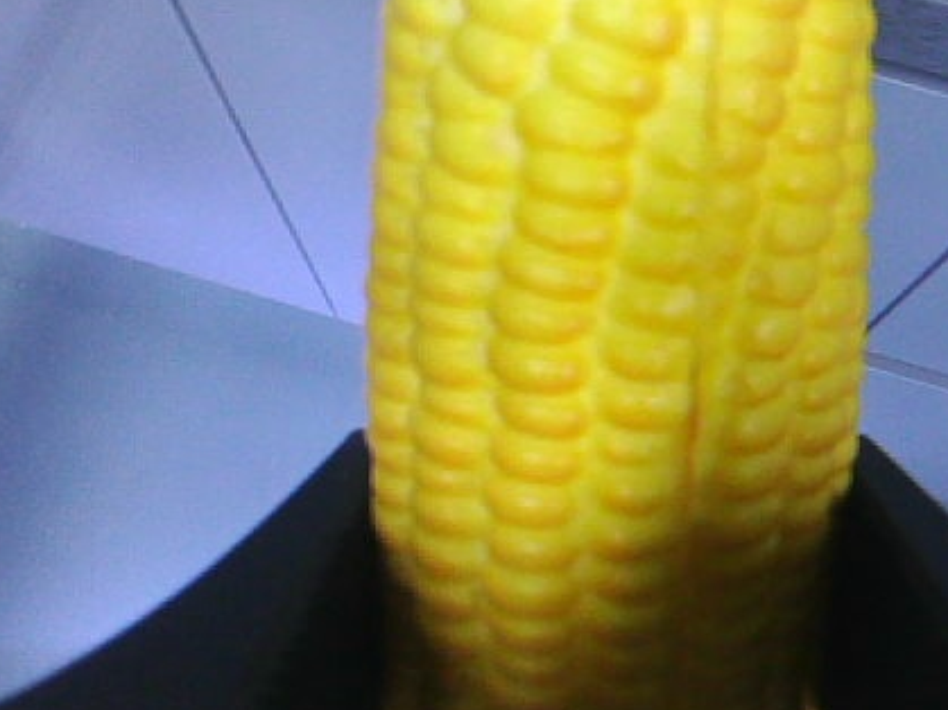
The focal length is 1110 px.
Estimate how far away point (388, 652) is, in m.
0.077
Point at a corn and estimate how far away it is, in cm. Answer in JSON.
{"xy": [623, 175], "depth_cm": 8.3}
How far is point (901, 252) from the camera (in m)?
0.571
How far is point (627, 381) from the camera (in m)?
0.086
